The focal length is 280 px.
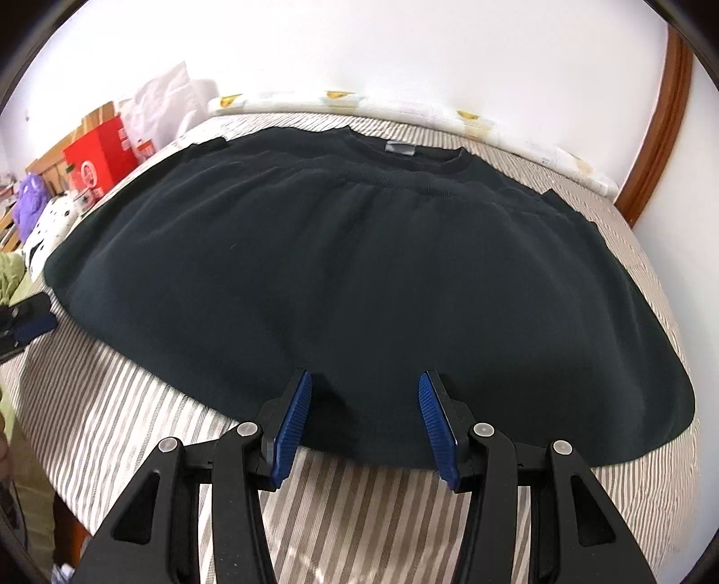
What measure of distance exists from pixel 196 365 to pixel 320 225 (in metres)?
0.118

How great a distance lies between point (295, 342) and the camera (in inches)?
5.22

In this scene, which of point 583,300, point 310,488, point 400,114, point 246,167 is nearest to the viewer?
point 310,488

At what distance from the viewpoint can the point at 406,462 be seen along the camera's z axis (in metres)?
0.108

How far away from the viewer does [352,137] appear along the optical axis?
295mm

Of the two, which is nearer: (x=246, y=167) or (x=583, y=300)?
(x=583, y=300)

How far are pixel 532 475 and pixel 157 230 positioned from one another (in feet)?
0.893

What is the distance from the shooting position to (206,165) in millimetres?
243

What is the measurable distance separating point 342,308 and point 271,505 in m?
0.101

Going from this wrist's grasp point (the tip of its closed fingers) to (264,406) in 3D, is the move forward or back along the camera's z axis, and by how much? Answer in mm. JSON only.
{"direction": "back", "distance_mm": 42}

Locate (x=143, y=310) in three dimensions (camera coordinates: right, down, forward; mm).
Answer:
(-140, 0, 137)

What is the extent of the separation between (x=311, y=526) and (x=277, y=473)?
43mm

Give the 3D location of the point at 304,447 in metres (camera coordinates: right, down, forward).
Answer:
(-0.026, 0.059, 0.109)

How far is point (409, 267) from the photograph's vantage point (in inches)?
6.54

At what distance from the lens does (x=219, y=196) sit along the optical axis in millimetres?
197

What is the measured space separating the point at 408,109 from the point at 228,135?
31.1 cm

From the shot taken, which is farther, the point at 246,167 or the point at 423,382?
the point at 246,167

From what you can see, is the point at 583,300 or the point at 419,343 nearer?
the point at 419,343

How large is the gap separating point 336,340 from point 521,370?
9.9 centimetres

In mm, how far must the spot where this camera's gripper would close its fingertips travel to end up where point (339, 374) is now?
15

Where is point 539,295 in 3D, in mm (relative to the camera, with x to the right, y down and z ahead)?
(115, -10, 159)

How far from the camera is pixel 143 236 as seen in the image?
0.173m

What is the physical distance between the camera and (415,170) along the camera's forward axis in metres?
0.264

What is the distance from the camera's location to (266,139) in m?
0.285

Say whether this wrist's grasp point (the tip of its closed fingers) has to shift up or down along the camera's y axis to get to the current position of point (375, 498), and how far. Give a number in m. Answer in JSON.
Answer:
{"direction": "down", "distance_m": 0.039}

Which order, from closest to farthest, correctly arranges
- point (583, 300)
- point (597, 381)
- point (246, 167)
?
point (597, 381), point (583, 300), point (246, 167)

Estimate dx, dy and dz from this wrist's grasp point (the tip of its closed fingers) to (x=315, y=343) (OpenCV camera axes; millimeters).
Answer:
(-25, -20, 4)
